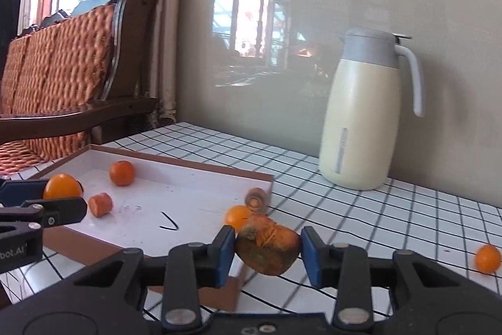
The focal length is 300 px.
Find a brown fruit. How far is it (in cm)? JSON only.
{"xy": [267, 246], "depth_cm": 12.7}
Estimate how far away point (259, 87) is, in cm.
71.0
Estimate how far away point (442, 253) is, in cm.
33.8
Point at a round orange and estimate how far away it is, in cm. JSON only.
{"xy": [488, 257], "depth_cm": 28.3}
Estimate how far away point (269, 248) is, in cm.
12.6
